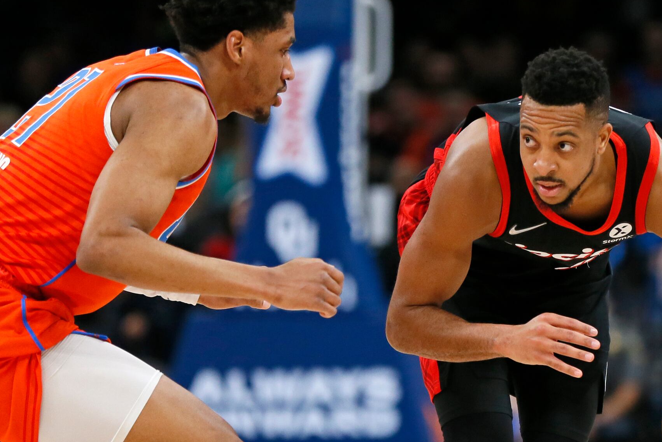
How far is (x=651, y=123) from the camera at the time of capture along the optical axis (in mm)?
7436

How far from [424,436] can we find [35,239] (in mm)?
8344

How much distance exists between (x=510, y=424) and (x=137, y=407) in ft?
4.88

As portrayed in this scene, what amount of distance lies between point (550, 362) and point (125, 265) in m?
1.12

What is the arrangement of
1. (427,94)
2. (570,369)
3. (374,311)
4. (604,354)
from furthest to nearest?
(427,94)
(374,311)
(604,354)
(570,369)

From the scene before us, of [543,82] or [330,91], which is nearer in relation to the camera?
[543,82]

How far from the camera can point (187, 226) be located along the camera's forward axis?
17152 millimetres

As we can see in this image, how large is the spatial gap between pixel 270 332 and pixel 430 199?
800 centimetres

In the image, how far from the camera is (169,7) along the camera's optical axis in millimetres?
6742

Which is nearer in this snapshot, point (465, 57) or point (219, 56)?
point (219, 56)

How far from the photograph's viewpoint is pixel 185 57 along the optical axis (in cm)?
663

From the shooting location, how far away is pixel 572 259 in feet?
23.8

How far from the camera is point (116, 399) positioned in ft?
20.2

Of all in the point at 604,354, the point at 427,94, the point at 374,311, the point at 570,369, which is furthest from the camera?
the point at 427,94

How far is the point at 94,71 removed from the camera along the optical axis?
260 inches

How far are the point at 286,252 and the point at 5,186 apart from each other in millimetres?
8580

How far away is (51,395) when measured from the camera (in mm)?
6171

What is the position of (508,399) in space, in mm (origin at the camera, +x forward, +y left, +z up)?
(7470, -557, -560)

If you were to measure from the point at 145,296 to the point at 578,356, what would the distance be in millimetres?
11230

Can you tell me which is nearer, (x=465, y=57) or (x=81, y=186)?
(x=81, y=186)

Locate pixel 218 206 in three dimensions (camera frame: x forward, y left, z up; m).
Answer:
(17.39, 0.82, 0.10)

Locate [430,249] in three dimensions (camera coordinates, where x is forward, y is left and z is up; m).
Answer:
(6.81, -0.29, -0.08)

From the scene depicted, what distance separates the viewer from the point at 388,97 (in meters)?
22.4
